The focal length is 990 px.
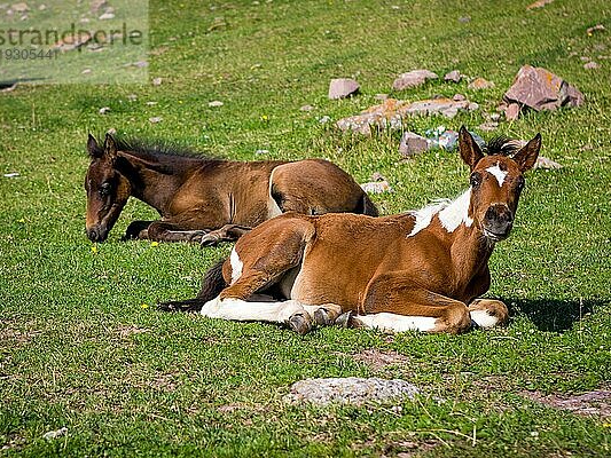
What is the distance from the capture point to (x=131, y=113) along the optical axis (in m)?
21.7

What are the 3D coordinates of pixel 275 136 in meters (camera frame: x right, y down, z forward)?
(-0.57, -1.76, 18.93)

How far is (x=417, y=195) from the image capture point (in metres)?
14.8

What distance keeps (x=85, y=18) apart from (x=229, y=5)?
4.50 m

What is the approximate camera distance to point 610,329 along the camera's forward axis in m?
8.44

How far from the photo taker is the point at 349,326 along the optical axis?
853 centimetres

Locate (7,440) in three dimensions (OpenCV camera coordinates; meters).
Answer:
(-1.82, 1.29, 6.08)

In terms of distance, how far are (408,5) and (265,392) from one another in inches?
832

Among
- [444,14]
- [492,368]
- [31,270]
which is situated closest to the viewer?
[492,368]

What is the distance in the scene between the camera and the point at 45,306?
31.3 ft

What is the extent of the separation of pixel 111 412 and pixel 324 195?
689cm

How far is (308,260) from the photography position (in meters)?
8.99

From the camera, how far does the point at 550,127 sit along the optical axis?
17.2 m

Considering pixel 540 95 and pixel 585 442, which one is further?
pixel 540 95

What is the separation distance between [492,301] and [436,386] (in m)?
1.93

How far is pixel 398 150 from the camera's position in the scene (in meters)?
16.8

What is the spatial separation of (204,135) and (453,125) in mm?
5152

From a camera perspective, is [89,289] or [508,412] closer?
[508,412]

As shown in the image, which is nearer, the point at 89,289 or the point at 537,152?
the point at 537,152

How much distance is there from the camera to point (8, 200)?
16.0m

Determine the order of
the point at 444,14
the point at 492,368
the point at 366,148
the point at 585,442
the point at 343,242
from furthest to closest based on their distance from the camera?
the point at 444,14
the point at 366,148
the point at 343,242
the point at 492,368
the point at 585,442

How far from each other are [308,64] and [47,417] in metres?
18.0

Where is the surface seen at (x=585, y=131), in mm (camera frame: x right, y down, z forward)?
(4821, -1689, 16994)
